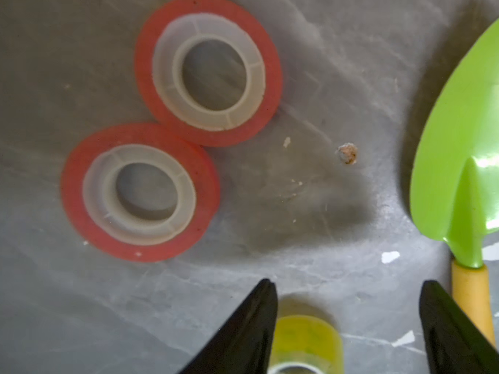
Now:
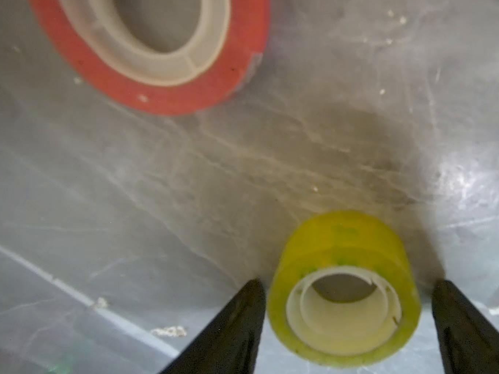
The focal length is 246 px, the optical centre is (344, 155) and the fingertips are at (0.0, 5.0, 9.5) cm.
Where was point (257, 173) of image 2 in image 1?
[217, 281]
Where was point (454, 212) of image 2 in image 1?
[353, 283]
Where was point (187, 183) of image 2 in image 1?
[165, 296]
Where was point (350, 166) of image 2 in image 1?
[280, 266]
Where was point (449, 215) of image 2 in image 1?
[350, 286]
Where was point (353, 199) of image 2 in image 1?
[285, 287]
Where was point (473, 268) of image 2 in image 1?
[374, 316]
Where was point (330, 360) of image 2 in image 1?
out of view
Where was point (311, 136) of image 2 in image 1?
[252, 252]
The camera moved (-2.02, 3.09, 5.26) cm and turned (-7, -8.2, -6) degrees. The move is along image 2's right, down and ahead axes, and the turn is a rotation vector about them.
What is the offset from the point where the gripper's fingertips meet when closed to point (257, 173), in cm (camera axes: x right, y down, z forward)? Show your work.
In image 1: (217, 281)
Lens distortion: small, but non-square pixels can throw off triangulation
Depth ≈ 8.1 cm
Right of the camera = (x - centre x) * depth / focal length = (257 - 344) * 8.1 / 246 = -2.9 cm
Down from the camera = (y - centre y) * depth / focal length = (173 - 155) * 8.1 / 246 = 0.6 cm
Offset = (right, down, depth) - fingertips = (-2.9, 0.6, 8.1) - (0.0, 5.0, 9.5) = (-2.9, -4.4, -1.4) cm
If I closed now, would that point be between the fingertips? no
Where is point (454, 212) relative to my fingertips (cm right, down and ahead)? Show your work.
In image 1: (353, 283)
Lens distortion: small
With the camera's turn undone = (353, 283) rotated by (7, 8.2, 6) degrees = (376, 250)
Parallax in x = 376 - 454 = -78 px
Pixels from centre = 376 - 344 = 32 px
Depth = (focal length * move right - pixels from centre * move ahead) / parallax = (246 * (-2.02) - 32 * 5.26) / (-78) = (-496.92 - 168.32) / (-78) = -665.24 / (-78) = 8.5 cm
Right of the camera = (x - centre x) * depth / focal length = (454 - 344) * 8.5 / 246 = 3.8 cm
Down from the camera = (y - centre y) * depth / focal length = (212 - 155) * 8.5 / 246 = 2.0 cm
Offset = (right, down, depth) - fingertips = (3.8, 2.0, 8.5) - (0.0, 5.0, 9.5) = (3.8, -3.0, -1.0) cm
If I closed now, would that point be between the fingertips? no
